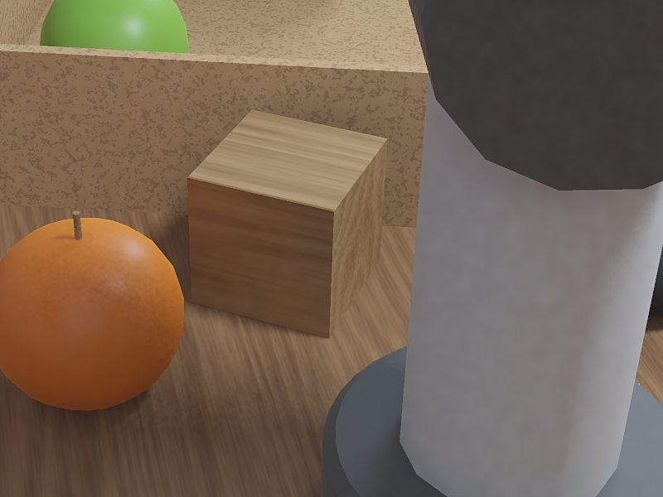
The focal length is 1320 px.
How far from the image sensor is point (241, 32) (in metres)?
0.73

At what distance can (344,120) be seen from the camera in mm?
550

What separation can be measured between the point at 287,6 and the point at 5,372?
37.2cm

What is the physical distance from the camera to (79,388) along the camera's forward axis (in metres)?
0.44

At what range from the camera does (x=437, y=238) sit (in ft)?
1.15

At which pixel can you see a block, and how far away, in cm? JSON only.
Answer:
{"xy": [286, 221], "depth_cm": 48.7}

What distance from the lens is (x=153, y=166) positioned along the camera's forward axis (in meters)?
0.57

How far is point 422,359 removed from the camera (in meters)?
0.38

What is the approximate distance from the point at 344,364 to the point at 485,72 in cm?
22.7

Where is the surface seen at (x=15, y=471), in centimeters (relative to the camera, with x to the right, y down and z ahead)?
(-10.7, 7.5, 44.4)

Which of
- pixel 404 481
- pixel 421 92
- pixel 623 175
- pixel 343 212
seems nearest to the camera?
pixel 623 175

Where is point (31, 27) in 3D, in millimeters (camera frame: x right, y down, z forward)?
(-165, -121, 723)

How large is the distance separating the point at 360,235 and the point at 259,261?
4.3 centimetres

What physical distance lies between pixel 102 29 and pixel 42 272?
0.600 feet

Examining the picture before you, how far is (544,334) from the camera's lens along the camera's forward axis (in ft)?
1.14

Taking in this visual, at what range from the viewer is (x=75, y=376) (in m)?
0.44

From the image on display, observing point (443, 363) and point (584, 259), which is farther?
point (443, 363)

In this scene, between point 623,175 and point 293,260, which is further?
point 293,260
